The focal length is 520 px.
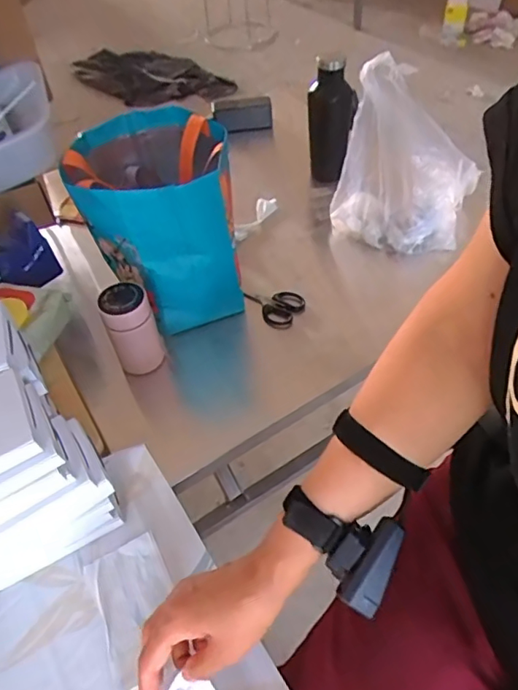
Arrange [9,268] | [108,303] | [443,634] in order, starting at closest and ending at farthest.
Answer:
[443,634]
[108,303]
[9,268]

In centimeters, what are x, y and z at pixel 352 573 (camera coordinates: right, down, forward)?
(6.8, 16.6, 38.1)

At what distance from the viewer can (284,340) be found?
797 mm

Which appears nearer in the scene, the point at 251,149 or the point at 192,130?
the point at 192,130

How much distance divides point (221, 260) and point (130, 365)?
0.643 ft

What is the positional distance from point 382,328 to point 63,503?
20.05 inches

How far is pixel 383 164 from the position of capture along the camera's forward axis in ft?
2.764

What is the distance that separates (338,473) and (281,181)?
99.3 cm

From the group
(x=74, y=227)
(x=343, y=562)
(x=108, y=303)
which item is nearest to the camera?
(x=343, y=562)

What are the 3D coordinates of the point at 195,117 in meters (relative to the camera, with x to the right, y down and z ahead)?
(-0.086, -0.308, 0.709)

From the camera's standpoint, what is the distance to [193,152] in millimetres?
731

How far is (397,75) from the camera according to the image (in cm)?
82.0

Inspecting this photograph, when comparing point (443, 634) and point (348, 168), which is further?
point (348, 168)

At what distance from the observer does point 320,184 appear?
104.0cm

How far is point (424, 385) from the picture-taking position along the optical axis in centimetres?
37.8

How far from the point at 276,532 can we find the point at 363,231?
0.634 metres

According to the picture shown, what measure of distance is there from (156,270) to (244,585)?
1.481 ft

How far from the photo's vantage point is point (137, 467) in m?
0.597

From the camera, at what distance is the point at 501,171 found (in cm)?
29.8

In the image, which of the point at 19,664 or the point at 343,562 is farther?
the point at 19,664

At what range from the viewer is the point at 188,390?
80.4 centimetres

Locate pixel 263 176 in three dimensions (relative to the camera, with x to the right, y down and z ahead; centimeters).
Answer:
(0.9, -39.6, 123.1)

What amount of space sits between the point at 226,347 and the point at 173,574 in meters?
0.374
